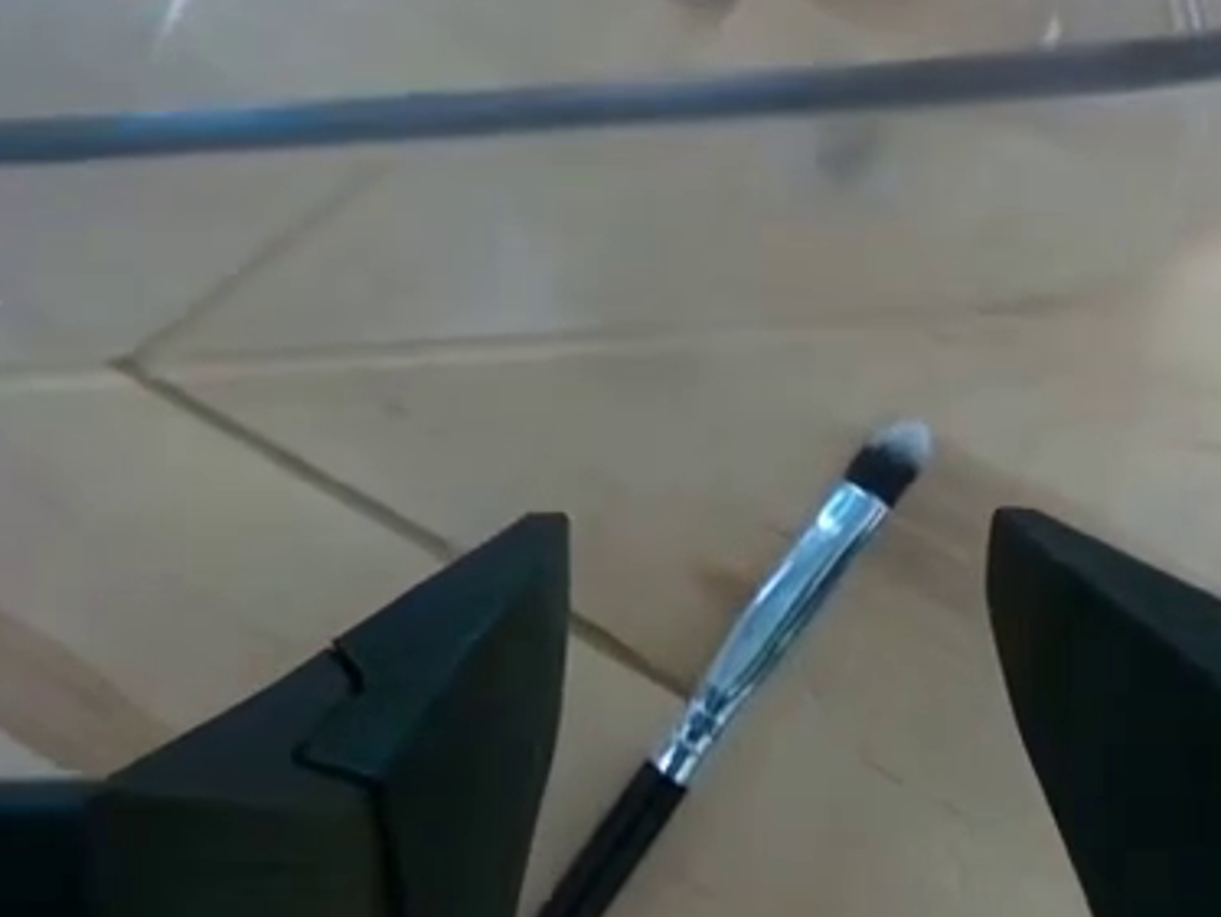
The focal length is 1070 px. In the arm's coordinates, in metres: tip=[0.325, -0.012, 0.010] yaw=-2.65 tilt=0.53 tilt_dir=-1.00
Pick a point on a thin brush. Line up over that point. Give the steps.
Thin brush: at (775, 618)
Where the gripper would land: (795, 564)
Gap right in the picture ≈ -0.002 m
Gap up in the picture ≈ -0.007 m
Picture right, in the arm's axes = (cos(yaw), sin(yaw)) = (cos(-2.65), sin(-2.65)) = (-0.882, -0.472)
Picture up, in the arm's axes = (-sin(yaw), cos(yaw)) = (0.472, -0.882)
Move = gap right × picture right + gap up × picture up = -0.002 × (-0.882, -0.472) + (-0.007) × (0.472, -0.882) = (-0.002, 0.007) m
Goal = tip + move = (0.325, -0.012) + (-0.002, 0.007) = (0.323, -0.005) m
Length of the move = √((-0.002)² + 0.007²) = 0.007 m
Already lined up (within 0.02 m)? 0.007 < 0.02, so yes
